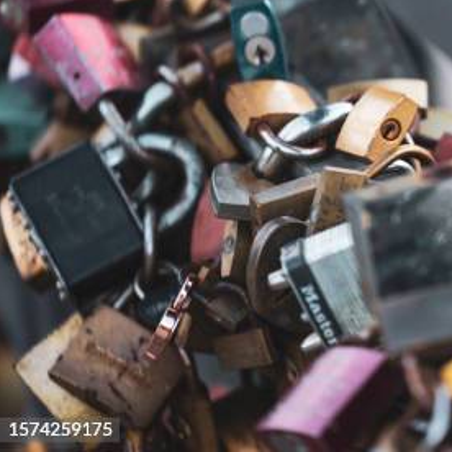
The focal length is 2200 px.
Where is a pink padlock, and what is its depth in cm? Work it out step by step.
Location: (87, 58)
Edge pixels: (45, 25), (135, 90)
Span in the image = √((135 − 45)² + (90 − 25)²) = 111 px
Physical span ≈ 4.9 cm
Distance from the camera = focal length × physical span ÷ span in the image = 2200 × 4.9 ÷ 111 = 97.1 cm
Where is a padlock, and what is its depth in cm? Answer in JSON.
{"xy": [434, 248], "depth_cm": 67.5}
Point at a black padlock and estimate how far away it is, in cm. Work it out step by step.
Location: (81, 221)
Edge pixels: (51, 159), (110, 285)
Span in the image = √((110 − 51)² + (285 − 159)²) = 139 px
Physical span ≈ 5.5 cm
Distance from the camera = focal length × physical span ÷ span in the image = 2200 × 5.5 ÷ 139 = 87.1 cm
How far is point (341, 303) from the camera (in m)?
0.76
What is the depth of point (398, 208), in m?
0.68
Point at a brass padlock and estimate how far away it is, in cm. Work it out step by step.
Location: (117, 367)
Edge pixels: (71, 341), (167, 398)
Span in the image = √((167 − 71)² + (398 − 341)²) = 112 px
Physical span ≈ 4.2 cm
Distance from the camera = focal length × physical span ÷ span in the image = 2200 × 4.2 ÷ 112 = 82.5 cm
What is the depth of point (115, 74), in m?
0.96
